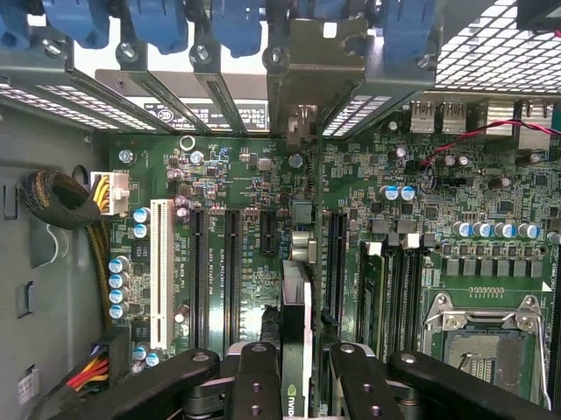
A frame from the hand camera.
The straight-line distance between the spot at pixel (155, 187) and the CPU socket at (482, 341) is 220 millimetres.
As the crow flies, the green motherboard at (237, 184) to the spot at pixel (450, 312) is 152 millimetres.
When the spot at pixel (246, 57) and the CPU socket at (482, 341) are compared by distance to the camera, the closer is the spot at pixel (246, 57).
Seen from the camera, the green motherboard at (237, 184) lies at a depth of 204 millimetres.
Between the spot at pixel (37, 127) and the spot at pixel (450, 312), the one that comes first in depth is the spot at pixel (37, 127).
The z-distance from the camera to the spot at pixel (155, 187) is 203 millimetres.
The distance separating the spot at pixel (444, 164) and the spot at pixel (352, 318) is roughly 106 millimetres.
